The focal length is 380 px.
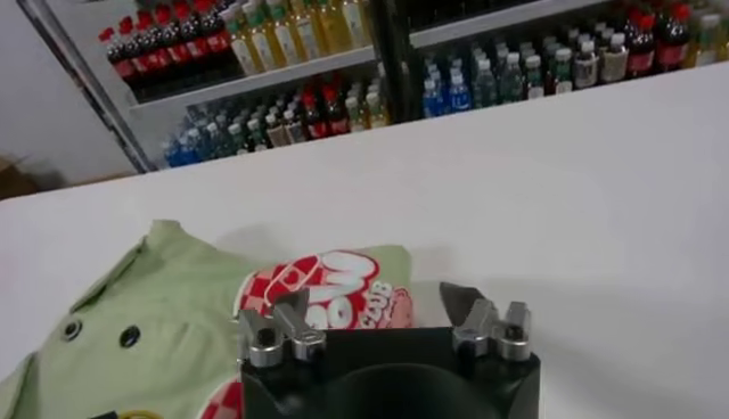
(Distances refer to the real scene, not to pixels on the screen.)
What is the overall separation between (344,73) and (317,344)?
1302 millimetres

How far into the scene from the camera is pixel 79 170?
2294 millimetres

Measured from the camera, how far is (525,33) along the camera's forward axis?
3.960 ft

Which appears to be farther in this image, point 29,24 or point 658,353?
point 29,24

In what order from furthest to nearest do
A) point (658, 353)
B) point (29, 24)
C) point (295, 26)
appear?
point (29, 24)
point (295, 26)
point (658, 353)

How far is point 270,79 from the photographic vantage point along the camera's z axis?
3.840 feet

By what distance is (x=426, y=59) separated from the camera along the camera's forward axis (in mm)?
1262

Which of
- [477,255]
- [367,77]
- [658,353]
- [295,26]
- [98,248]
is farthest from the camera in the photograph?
[367,77]

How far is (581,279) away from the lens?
9.57 inches

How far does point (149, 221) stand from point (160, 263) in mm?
173

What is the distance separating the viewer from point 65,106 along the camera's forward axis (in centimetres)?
202.2

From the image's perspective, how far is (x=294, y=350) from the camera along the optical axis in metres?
0.16

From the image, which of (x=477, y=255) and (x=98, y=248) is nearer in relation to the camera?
(x=477, y=255)

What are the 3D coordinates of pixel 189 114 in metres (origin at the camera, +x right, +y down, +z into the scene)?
(-0.726, -0.404, 1.524)

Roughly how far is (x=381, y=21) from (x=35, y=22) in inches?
39.05

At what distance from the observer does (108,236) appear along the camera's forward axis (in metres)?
0.45

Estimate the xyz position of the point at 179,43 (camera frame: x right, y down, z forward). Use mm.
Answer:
(-589, -529, 1165)

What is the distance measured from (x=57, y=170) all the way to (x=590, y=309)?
295.2 centimetres

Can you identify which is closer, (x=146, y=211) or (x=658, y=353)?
(x=658, y=353)

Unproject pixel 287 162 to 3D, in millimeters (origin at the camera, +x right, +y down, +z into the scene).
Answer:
(-103, -66, 477)

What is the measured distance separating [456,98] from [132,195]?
36.13 inches

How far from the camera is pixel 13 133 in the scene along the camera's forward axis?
7.134ft

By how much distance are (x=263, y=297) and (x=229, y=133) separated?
1.22 m
